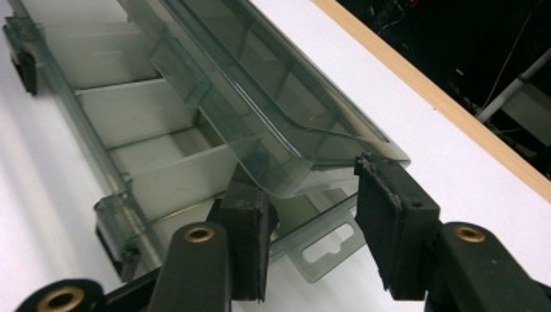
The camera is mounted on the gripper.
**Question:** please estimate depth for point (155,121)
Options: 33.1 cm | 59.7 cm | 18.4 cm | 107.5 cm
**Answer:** 18.4 cm

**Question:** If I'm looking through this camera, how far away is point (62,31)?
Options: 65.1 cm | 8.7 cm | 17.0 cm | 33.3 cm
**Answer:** 17.0 cm

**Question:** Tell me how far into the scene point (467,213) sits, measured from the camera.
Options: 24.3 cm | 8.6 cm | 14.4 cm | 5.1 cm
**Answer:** 24.3 cm

